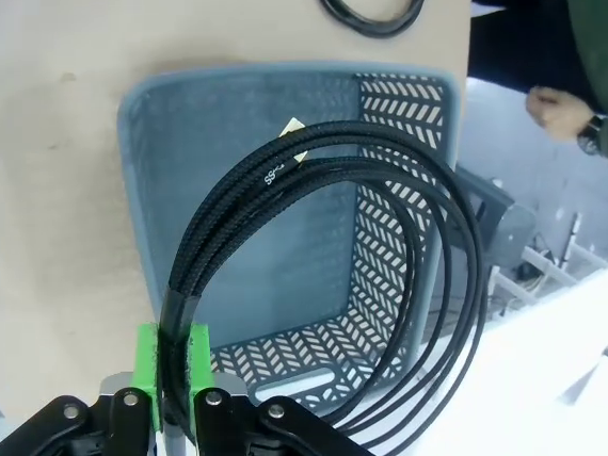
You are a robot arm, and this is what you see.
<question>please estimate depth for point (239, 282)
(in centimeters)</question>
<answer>37.5 cm</answer>
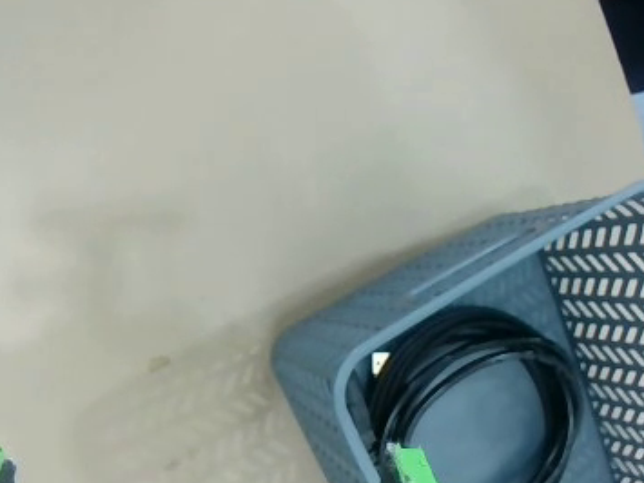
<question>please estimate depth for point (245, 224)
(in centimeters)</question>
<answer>37.5 cm</answer>
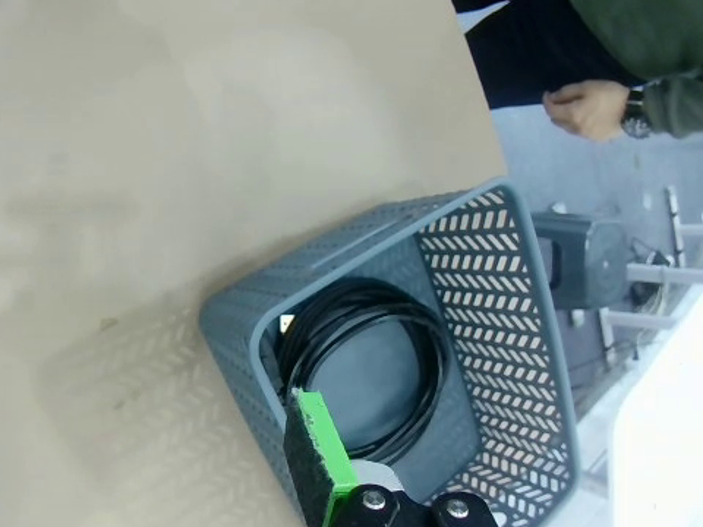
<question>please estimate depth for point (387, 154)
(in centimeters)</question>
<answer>37.4 cm</answer>
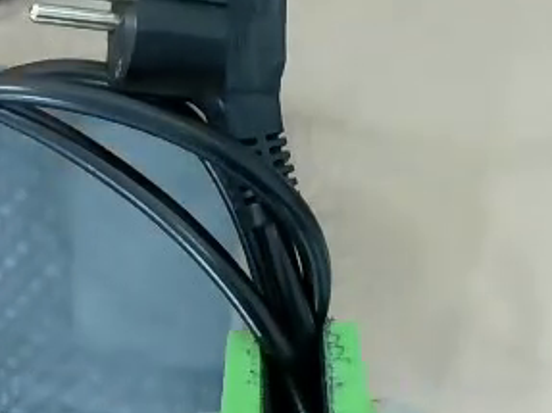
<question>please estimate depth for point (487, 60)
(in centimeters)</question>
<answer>35.6 cm</answer>
